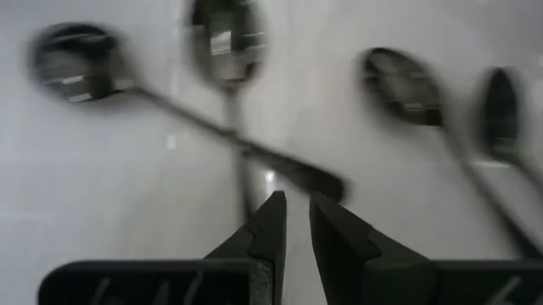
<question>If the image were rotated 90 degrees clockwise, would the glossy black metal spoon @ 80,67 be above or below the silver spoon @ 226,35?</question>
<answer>Above.</answer>
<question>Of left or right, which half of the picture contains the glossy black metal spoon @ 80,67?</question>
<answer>Left.</answer>
